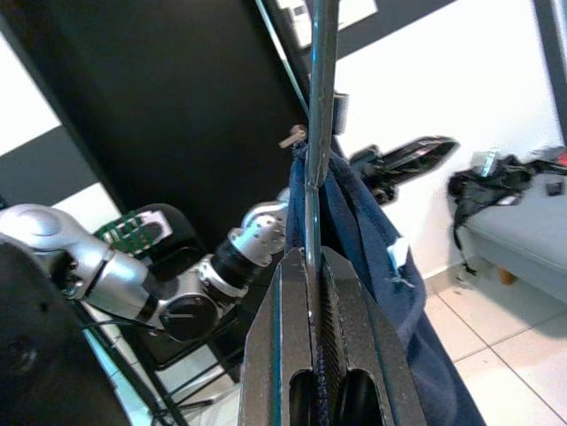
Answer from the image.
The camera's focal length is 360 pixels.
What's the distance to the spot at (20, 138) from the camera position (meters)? 1.038 m.
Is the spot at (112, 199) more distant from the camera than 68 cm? Yes.
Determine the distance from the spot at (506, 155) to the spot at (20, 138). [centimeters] 151.6 cm.
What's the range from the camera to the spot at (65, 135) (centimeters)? 104.9 cm.
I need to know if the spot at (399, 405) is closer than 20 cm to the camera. Yes.
